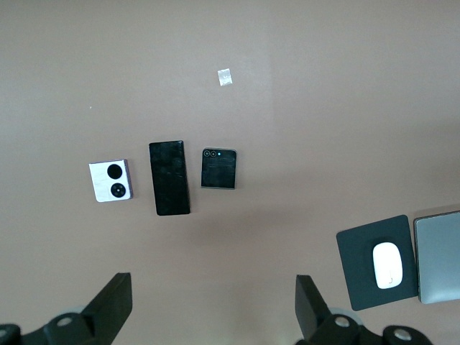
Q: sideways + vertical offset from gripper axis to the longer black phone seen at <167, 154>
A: left 12.5 cm / up 7.0 cm
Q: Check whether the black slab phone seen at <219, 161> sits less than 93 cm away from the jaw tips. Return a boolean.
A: true
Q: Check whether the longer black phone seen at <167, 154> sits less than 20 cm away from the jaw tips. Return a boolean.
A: false
